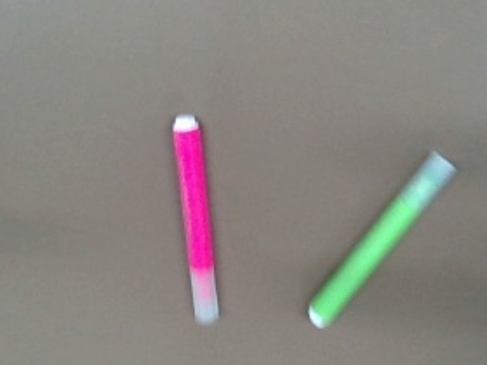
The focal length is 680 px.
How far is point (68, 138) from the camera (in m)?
0.418
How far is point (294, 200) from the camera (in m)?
0.423
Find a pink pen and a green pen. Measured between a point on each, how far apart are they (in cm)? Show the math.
Pink pen: at (186, 129), depth ≈ 40.3 cm
Green pen: at (433, 172), depth ≈ 40.5 cm
Difference in the image plane ≈ 15.1 cm
Depth difference = 40.5 - 40.3 = 0.2 cm
Straight-line distance = sqrt(difference in the image plane^2 + depth difference^2) = sqrt(15.1^2 + 0.2^2) = 15.1 cm
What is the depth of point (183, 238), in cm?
43.5
